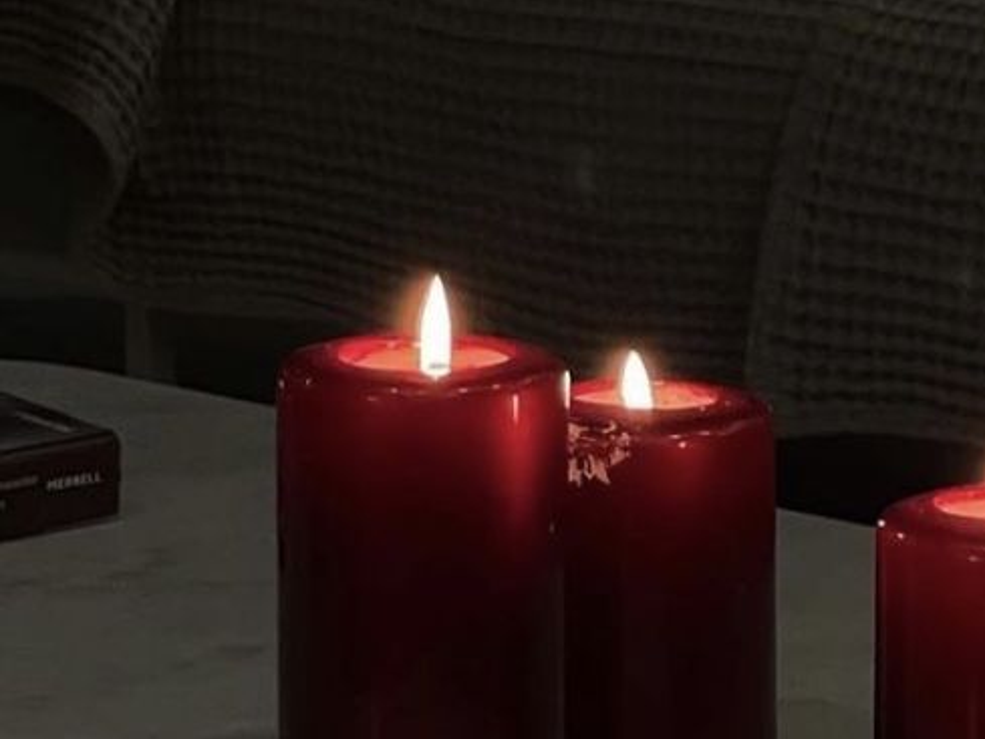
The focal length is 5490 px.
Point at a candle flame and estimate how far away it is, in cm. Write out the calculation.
Location: (436, 333)
Endpoints: (436, 274), (436, 377)
Size in pixels = 377 - 274 = 103 px
Actual size ~ 2.5 cm
Depth = focal length * actual size / size in pixels = 5490 * 2.5 / 103 = 133.3 cm
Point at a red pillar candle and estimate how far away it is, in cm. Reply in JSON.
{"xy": [417, 613], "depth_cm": 129.6}
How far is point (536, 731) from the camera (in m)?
1.312
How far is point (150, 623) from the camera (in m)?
1.532
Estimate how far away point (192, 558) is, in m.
1.598
